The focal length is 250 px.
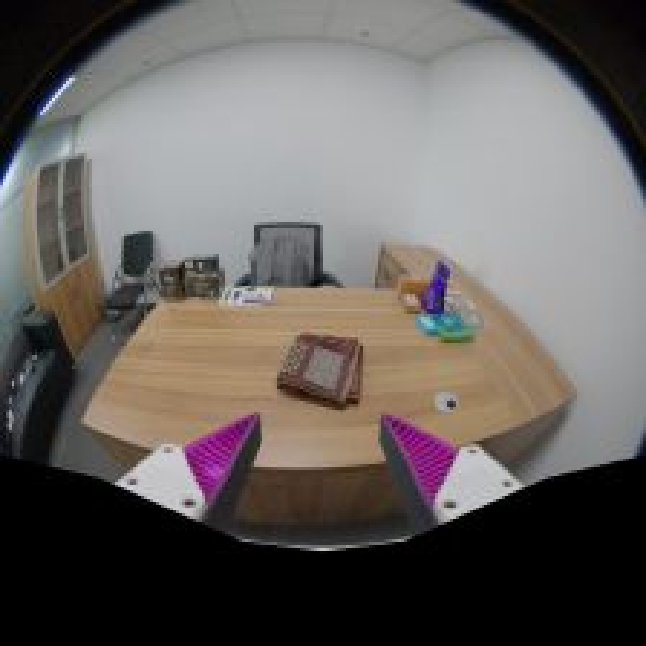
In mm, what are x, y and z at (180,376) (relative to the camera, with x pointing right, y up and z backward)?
(-365, -138, -559)

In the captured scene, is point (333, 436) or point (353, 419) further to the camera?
point (353, 419)

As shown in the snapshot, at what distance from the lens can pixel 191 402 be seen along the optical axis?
19.64 inches

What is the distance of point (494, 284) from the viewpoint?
1157mm

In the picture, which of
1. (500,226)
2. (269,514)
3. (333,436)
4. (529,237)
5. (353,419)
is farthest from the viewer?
(500,226)

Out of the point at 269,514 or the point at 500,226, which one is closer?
the point at 269,514

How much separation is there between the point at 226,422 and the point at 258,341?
0.283 metres

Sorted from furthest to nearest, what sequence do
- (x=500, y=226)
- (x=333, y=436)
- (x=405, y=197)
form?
(x=405, y=197) > (x=500, y=226) > (x=333, y=436)

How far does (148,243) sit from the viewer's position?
167.4 cm

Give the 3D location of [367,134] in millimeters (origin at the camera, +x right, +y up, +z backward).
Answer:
(342, 1453, -1524)

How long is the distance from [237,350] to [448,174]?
5.803 feet

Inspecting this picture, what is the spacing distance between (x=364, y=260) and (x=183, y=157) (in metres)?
1.789

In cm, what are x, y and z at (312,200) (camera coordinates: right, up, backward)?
(-8.1, 93.6, -178.6)

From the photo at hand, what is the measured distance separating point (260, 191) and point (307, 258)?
2.522ft

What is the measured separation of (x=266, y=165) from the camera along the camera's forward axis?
5.244 ft

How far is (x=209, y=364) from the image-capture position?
609 millimetres

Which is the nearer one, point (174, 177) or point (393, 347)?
point (393, 347)

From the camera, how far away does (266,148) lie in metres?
1.521

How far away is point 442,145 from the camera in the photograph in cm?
138.1

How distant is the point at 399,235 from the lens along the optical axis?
1995 millimetres

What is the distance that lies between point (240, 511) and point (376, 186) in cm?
218.2

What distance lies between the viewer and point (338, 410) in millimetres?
525

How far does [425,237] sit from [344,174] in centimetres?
82.8
